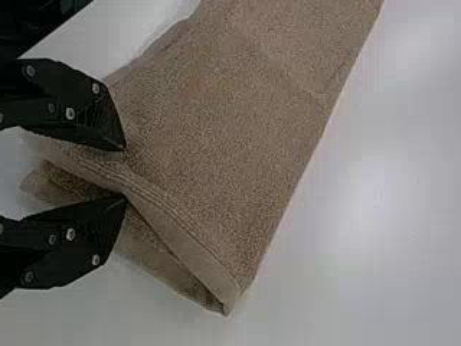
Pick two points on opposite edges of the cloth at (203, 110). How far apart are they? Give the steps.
Real size ≈ 15.9 cm
Edges: (118, 70), (307, 160)
Size in pixels = √((307 − 118)² + (160 − 70)²) = 209 px
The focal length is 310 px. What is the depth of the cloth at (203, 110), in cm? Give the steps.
Depth = focal length × real size ÷ size in pixels = 310 × 15.9 ÷ 209 = 23.6 cm
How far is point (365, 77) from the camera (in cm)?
34.8
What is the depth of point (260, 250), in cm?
21.4
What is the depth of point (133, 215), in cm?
19.3
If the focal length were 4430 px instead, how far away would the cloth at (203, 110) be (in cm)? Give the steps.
Depth = focal length × real size ÷ size in pixels = 4430 × 15.9 ÷ 209 = 337.0 cm
